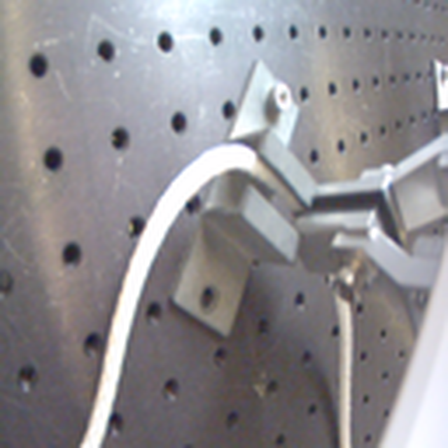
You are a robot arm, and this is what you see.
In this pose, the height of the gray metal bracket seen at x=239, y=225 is 0.028 m.
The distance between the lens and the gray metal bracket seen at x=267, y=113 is 0.160 m.
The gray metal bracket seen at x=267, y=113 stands 0.029 m high.
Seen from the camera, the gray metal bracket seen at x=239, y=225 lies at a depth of 0.130 m.
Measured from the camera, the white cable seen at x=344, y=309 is 0.174 m away.
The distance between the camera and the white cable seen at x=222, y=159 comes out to 0.124 m.
